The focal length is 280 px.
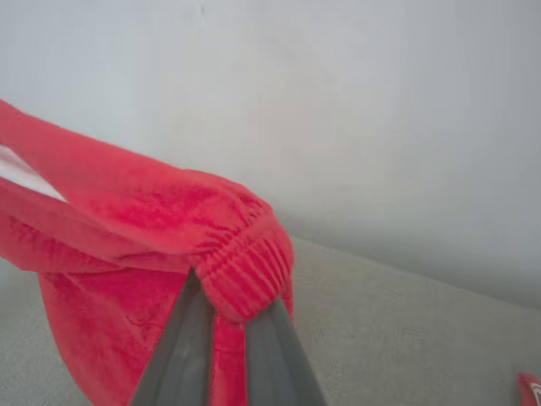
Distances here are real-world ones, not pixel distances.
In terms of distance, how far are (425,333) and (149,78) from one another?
550 millimetres

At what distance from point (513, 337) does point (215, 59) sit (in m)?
0.482

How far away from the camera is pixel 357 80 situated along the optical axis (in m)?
0.343

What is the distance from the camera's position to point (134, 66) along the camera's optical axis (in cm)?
48.4

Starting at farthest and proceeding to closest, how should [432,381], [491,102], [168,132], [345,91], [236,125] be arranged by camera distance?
[168,132]
[236,125]
[345,91]
[491,102]
[432,381]

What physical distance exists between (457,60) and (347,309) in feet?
0.898

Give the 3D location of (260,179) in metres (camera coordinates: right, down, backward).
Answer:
(-0.019, -0.043, -0.519)

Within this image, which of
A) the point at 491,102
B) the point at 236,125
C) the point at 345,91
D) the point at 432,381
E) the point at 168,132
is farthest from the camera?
the point at 168,132

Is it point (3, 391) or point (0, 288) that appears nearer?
point (3, 391)

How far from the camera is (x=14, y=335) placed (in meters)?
0.322

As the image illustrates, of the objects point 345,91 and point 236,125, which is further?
point 236,125

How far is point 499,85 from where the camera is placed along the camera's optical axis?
0.289 m

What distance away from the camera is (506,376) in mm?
249

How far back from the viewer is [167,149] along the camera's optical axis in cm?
59.2

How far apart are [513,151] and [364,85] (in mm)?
172

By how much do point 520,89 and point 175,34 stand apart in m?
0.421

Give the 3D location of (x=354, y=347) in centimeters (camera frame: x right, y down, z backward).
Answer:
(8.5, 14.5, -27.8)

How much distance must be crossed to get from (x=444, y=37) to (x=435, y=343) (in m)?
0.294

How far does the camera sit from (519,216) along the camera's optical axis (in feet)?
1.166

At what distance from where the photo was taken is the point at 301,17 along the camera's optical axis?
32.9cm

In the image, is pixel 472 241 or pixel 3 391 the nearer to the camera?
pixel 3 391

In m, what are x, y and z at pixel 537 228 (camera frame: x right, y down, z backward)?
(0.320, 0.031, -0.353)

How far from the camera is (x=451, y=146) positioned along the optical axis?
34.3 cm
